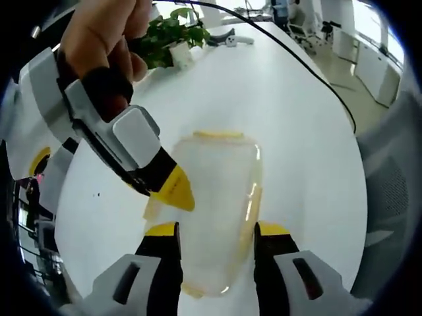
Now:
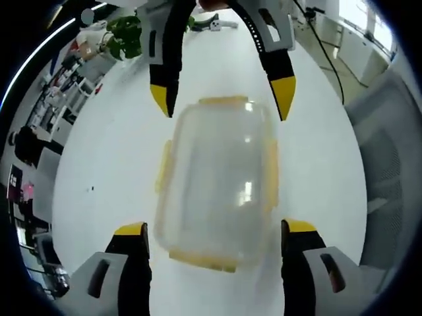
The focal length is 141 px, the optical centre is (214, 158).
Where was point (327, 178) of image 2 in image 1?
[322, 220]
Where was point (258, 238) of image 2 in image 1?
[238, 270]
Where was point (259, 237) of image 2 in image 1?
[239, 269]
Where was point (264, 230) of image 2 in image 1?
[245, 264]
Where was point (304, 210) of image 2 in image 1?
hidden
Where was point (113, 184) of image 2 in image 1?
[117, 195]
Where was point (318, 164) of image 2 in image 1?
[315, 204]
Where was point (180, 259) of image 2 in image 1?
hidden
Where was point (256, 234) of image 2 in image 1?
[236, 267]
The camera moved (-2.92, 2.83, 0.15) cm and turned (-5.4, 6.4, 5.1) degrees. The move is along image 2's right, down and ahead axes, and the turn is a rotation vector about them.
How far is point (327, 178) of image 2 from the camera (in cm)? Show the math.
Match in image 1: (322, 220)
Lens distortion: too large to triangulate
Estimated depth ≈ 15.8 cm
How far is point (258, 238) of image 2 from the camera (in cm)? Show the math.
Match in image 1: (238, 270)
Lens distortion: too large to triangulate
Estimated depth ≈ 15.4 cm
